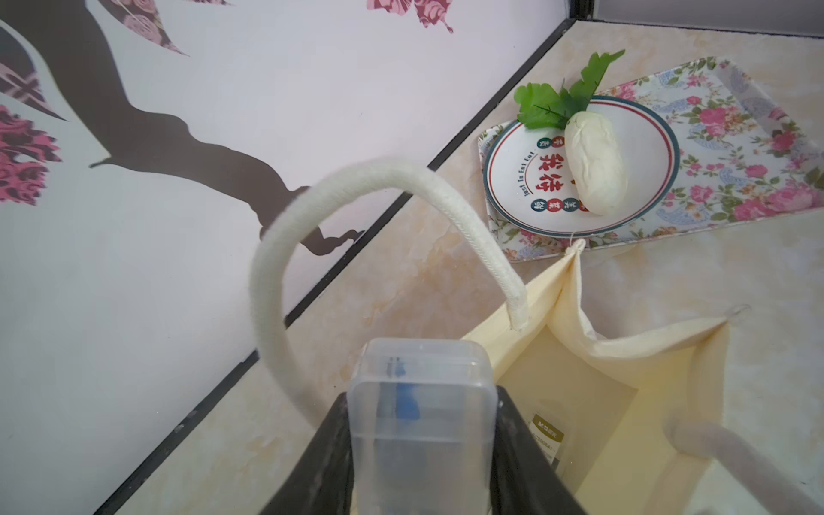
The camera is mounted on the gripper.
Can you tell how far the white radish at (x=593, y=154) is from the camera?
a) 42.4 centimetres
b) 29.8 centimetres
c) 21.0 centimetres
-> b
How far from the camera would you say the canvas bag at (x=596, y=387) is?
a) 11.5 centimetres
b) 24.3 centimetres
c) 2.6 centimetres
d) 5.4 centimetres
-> b
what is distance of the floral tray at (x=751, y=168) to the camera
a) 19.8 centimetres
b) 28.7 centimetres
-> b
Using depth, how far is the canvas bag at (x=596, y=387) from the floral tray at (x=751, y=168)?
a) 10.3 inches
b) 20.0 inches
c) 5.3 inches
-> a
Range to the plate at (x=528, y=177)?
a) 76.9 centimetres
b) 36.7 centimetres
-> b
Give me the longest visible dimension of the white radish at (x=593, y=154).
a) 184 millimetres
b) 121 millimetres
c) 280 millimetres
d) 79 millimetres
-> b
